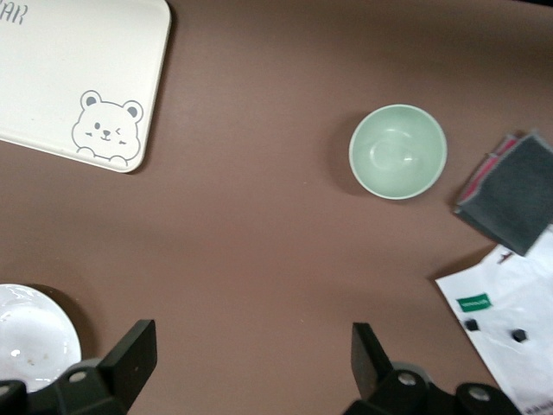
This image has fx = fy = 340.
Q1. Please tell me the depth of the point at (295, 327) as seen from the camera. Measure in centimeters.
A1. 52.2 centimeters

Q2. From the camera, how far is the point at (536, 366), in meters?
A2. 0.482 meters

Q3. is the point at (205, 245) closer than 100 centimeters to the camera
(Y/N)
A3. Y

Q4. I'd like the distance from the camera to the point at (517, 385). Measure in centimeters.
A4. 48.9 centimeters

